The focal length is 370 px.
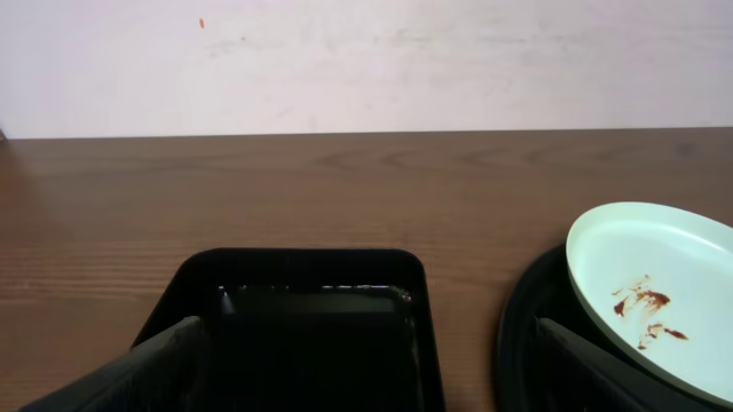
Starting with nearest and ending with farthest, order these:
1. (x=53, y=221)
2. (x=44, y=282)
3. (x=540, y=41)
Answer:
(x=44, y=282) → (x=53, y=221) → (x=540, y=41)

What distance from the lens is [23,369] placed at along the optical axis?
264mm

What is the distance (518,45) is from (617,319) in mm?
406

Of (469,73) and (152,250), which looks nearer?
(152,250)

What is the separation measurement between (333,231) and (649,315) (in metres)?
0.28

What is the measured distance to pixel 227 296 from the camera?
1.034 feet

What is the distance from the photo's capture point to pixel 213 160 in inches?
20.97

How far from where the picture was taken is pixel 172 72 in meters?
0.56

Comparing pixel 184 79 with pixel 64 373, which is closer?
pixel 64 373

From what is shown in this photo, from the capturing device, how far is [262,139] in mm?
596

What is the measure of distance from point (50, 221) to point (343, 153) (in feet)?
1.18

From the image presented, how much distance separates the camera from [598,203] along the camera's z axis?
43.4 cm

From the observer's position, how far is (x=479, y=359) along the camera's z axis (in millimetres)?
267

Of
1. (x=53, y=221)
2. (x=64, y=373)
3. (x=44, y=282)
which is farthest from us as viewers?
(x=53, y=221)

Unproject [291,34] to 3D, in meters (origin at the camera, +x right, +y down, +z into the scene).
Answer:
(-0.108, -0.240, 0.516)

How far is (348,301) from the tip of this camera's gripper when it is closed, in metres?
0.22

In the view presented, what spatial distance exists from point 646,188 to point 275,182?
0.47 metres

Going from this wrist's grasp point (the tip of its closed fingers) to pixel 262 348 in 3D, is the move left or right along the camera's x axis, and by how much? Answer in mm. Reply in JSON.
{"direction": "left", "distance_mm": 77}

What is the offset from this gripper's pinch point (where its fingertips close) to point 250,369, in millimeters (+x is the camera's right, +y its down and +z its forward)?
(-82, 80, 164)

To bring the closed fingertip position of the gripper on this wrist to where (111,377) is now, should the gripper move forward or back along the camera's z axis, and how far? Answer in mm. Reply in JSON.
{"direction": "back", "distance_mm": 32}

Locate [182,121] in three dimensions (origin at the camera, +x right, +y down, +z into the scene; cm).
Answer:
(-30.1, -13.7, 59.7)

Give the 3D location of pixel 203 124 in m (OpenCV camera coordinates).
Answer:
(-0.268, -0.133, 0.599)

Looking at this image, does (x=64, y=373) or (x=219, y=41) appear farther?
(x=219, y=41)

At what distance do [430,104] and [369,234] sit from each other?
0.28 meters

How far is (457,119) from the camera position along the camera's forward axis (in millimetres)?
586

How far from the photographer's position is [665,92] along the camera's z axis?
58.8 centimetres

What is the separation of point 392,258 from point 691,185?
42.6 cm
